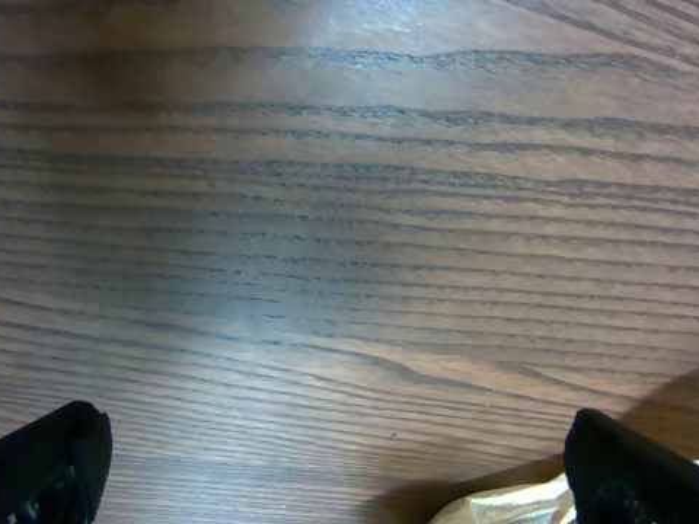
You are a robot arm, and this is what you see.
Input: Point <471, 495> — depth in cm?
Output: About 22.5 cm.
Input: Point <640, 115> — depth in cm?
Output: About 15.6 cm.
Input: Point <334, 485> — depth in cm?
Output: About 21.8 cm.
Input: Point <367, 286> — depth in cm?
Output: About 17.1 cm.
